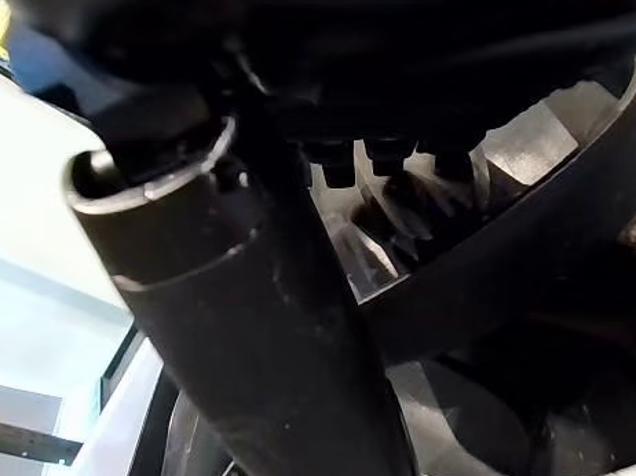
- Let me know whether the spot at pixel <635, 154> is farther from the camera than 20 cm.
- Nope
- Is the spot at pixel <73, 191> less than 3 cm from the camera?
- Nope
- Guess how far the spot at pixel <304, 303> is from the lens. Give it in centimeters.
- 6.9 cm
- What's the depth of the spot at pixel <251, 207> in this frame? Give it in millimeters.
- 62 mm
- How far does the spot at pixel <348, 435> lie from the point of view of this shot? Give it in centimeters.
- 8.2 cm
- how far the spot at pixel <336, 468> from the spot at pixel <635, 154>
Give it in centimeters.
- 9.9 cm
